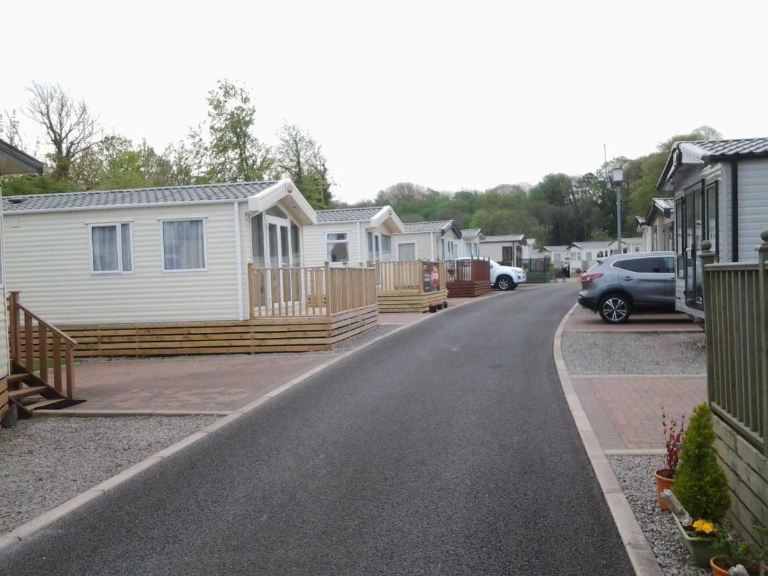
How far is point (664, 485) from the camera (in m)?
5.273
